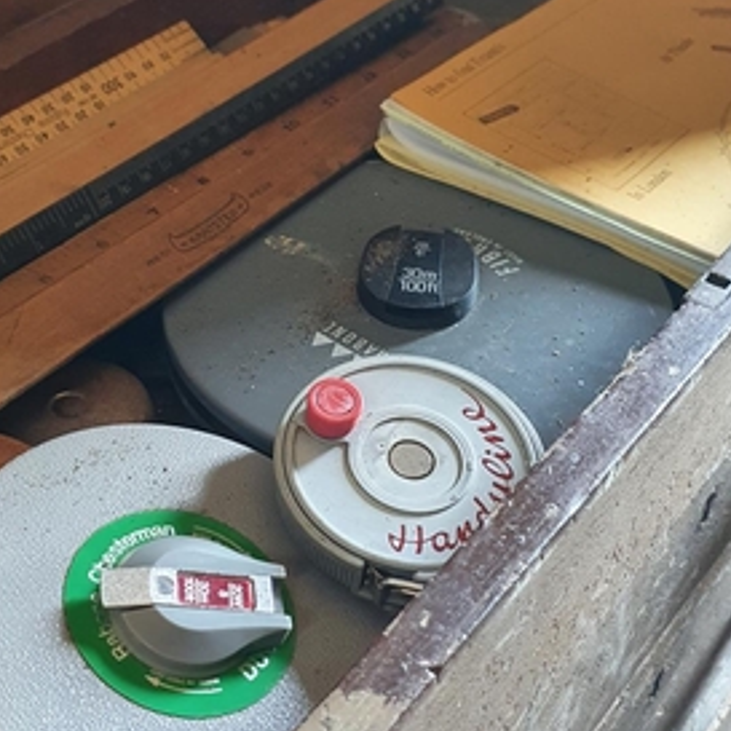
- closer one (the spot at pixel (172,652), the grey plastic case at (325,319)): The spot at pixel (172,652).
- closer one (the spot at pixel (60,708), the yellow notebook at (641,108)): The spot at pixel (60,708).
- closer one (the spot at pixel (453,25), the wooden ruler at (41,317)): The wooden ruler at (41,317).
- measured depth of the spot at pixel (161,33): 70.0 cm.
